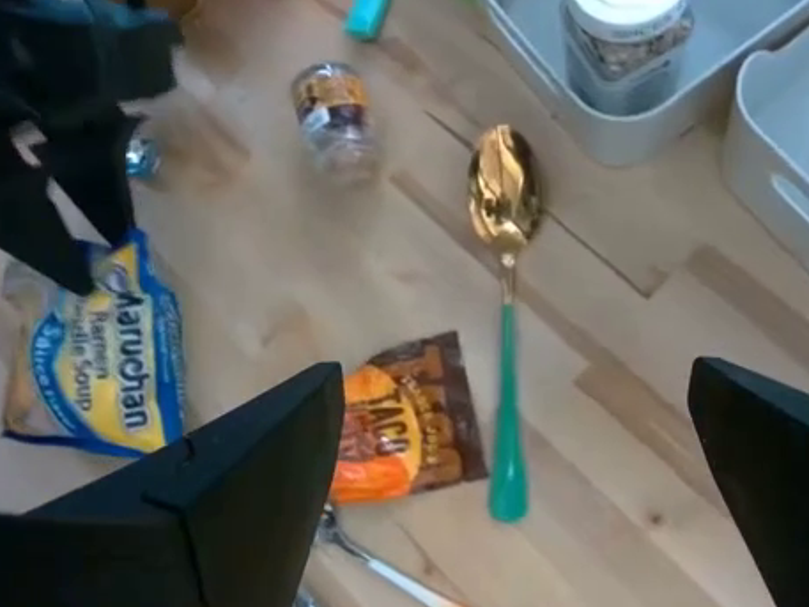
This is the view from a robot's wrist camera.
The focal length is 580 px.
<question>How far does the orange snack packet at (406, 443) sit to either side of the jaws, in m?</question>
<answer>Best guess: 0.048 m to the left.</answer>
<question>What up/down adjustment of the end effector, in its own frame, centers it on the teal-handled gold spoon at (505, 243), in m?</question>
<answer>For the arm to point straight at the teal-handled gold spoon at (505, 243), its up/down shift in the gripper frame is 0.026 m down.</answer>
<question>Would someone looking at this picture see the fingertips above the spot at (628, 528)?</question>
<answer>Yes.</answer>
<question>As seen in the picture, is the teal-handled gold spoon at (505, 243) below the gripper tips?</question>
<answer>No.</answer>
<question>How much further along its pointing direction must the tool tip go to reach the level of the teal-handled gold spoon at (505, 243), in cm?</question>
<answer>The teal-handled gold spoon at (505, 243) is 20.0 cm ahead.</answer>
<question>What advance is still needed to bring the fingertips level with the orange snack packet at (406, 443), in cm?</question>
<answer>Looks like 16.4 cm.</answer>
